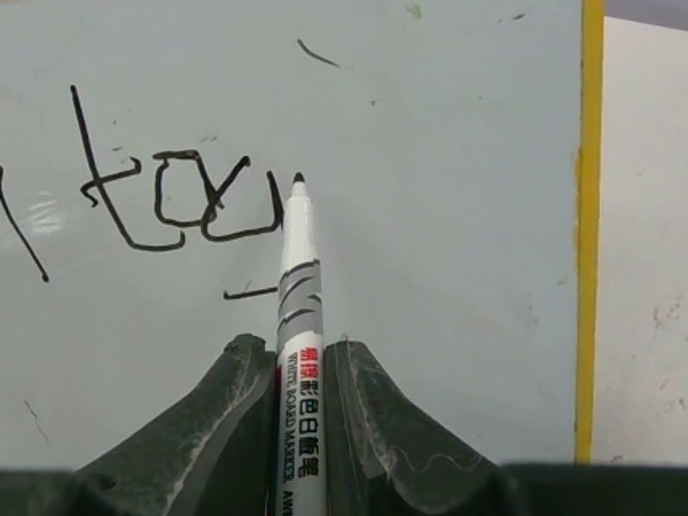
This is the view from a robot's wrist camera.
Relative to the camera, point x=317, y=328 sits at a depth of 0.144 m.
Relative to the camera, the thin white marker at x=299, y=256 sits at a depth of 0.164 m.
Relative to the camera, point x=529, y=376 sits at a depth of 0.232 m.
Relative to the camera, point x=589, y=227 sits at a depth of 0.212 m.
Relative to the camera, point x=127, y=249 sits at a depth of 0.205 m.
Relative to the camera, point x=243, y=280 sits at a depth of 0.211 m.
